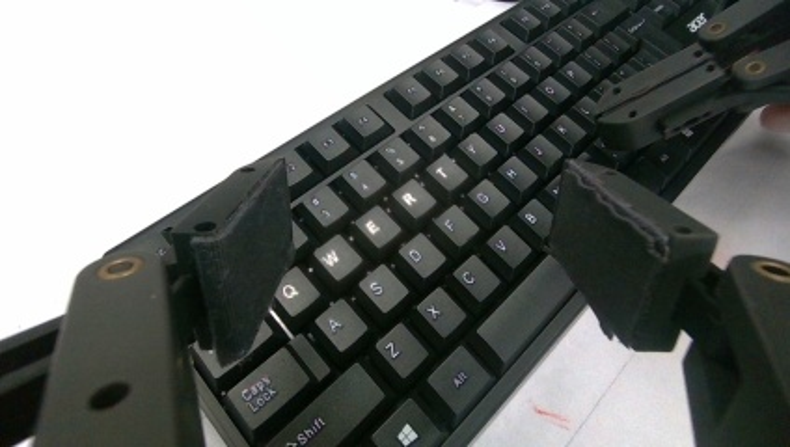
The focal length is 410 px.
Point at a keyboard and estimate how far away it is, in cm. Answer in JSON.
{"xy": [425, 304], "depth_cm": 14.0}
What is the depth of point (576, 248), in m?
0.101
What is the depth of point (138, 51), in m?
0.204
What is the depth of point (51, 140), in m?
0.175
